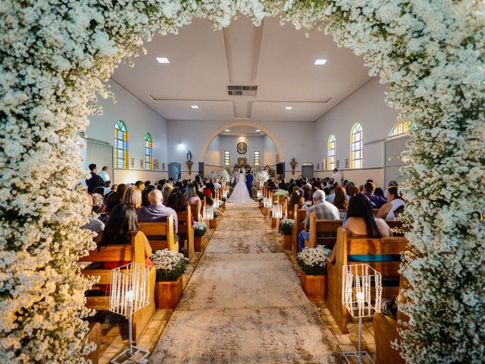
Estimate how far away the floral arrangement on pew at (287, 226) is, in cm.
548.4
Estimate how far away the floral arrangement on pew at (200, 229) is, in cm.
536.7
